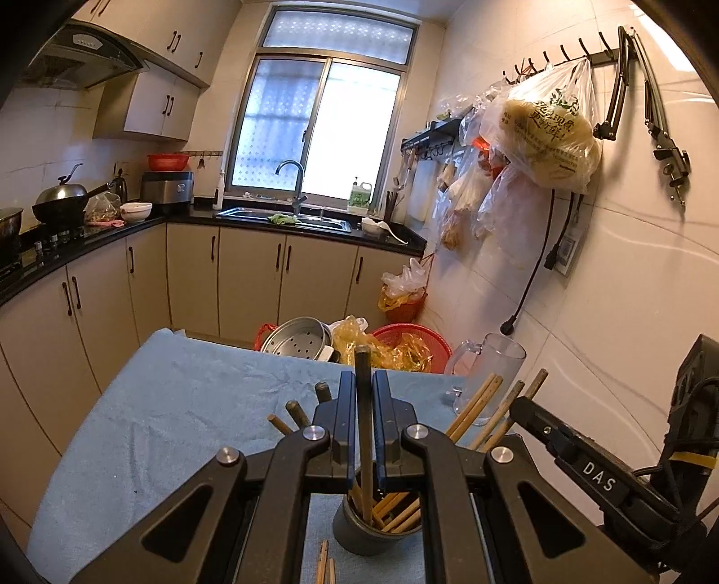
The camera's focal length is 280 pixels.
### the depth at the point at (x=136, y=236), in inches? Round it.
It's about 37 inches away.

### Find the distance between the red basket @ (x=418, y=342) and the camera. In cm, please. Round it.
It's roughly 92 centimeters from the lens.

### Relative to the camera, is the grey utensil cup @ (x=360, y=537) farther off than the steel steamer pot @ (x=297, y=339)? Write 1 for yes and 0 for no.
0

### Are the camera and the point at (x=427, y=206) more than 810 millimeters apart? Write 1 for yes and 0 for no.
1

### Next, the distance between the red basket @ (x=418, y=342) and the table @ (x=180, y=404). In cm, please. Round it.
The distance is about 76 centimeters.

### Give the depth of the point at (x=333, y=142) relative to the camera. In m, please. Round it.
Roughly 1.68 meters from the viewpoint.

